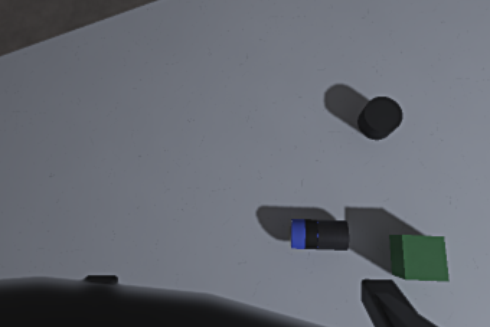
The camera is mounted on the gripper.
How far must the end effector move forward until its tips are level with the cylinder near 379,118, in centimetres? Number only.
22.7
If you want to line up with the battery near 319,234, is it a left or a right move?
right
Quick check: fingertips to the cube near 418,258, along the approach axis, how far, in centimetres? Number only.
18.4
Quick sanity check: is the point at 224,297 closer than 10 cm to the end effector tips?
no
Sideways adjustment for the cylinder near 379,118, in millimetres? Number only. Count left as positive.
-111
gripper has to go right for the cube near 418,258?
yes
